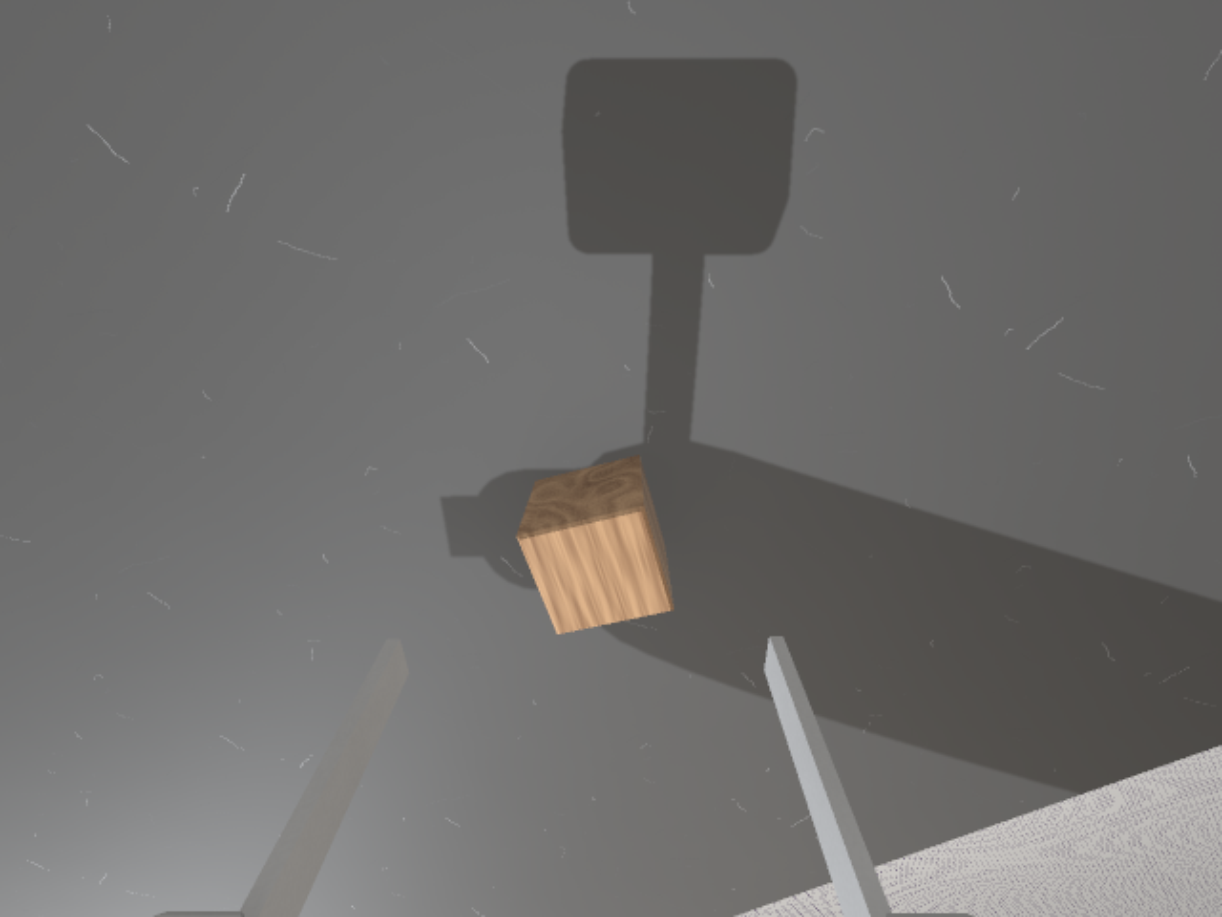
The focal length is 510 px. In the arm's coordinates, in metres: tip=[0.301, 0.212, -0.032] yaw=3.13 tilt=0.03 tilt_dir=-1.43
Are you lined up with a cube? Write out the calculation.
Cube: at (596, 547)
Where the gripper would land: (592, 562)
Offset right in the image ≈ 0.002 m
Offset up in the image ≈ 0.006 m
Image right, in the arm's axes = (cos(yaw), sin(yaw)) = (cos(3.13), sin(3.13)) = (-1.000, 0.012)
Image up, in the arm's axes = (-sin(yaw), cos(yaw)) = (-0.012, -1.000)
Move = offset right × image right + offset up × image up = 0.002 × (-1.000, 0.012) + 0.006 × (-0.012, -1.000) = (-0.002, -0.006) m
Target = tip + move = (0.301, 0.212) + (-0.002, -0.006) = (0.299, 0.206) m
Length of the move = √((-0.002)² + (-0.006)²) = 0.006 m
Lined up (within 0.02 m)? 0.006 < 0.02, so yes
